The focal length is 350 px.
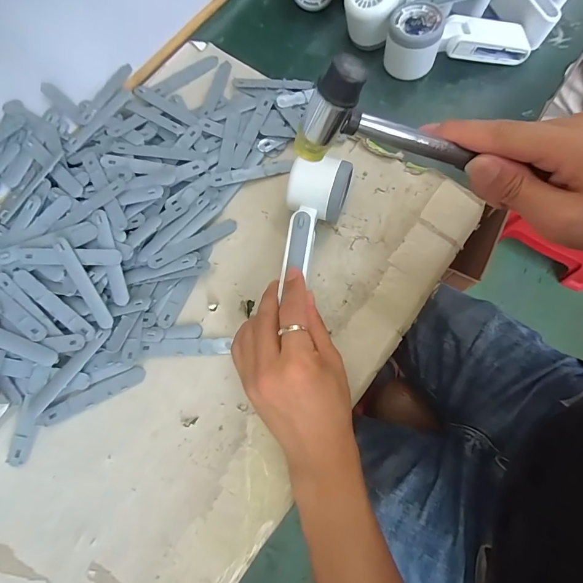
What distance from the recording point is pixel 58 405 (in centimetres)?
31.4

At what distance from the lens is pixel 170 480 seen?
0.301 metres

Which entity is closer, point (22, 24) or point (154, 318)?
point (154, 318)

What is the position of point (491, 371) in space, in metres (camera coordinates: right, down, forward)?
(0.265, 0.106, 0.462)

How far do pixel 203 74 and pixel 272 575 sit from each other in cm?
106.4

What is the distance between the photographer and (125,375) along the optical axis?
1.062 feet

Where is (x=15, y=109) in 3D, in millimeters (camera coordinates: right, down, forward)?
(-298, -196, 376)

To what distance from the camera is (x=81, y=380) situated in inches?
12.47

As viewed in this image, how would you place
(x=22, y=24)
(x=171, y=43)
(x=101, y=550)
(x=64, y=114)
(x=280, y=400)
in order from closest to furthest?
(x=280, y=400) → (x=101, y=550) → (x=64, y=114) → (x=171, y=43) → (x=22, y=24)

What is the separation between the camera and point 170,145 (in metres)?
0.379

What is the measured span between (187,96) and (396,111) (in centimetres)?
24.7

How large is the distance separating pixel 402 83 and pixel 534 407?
0.417 m

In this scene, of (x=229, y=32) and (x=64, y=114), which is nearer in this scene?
(x=64, y=114)

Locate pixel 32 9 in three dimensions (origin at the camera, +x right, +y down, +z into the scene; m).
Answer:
(-0.403, -0.439, 0.543)

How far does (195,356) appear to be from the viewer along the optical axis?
0.329m

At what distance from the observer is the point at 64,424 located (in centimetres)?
31.1

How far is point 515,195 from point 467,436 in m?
0.315

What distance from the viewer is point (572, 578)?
300 millimetres

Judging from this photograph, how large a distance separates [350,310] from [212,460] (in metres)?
0.184

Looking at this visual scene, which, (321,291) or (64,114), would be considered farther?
(64,114)

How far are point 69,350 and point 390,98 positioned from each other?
17.05 inches

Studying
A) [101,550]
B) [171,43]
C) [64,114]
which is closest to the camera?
[101,550]

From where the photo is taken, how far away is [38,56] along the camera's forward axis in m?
0.582
